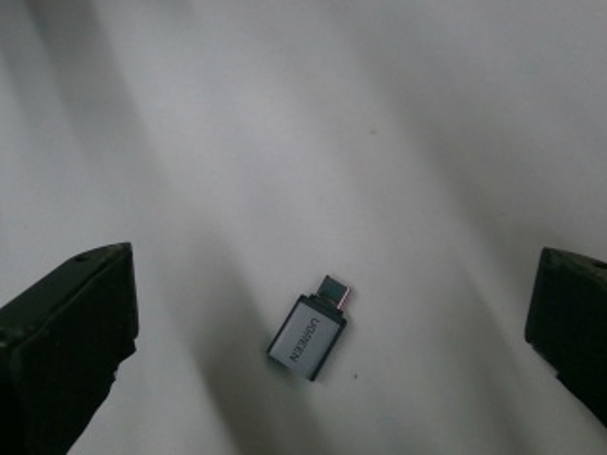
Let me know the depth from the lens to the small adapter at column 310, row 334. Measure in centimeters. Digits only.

10.8

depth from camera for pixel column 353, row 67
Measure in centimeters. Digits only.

14.0

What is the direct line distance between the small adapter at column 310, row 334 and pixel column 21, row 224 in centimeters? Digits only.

10.1

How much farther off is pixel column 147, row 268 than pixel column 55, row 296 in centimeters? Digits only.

6.2

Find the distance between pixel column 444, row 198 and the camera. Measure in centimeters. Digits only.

12.4

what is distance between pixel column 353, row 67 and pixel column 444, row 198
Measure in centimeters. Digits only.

5.4

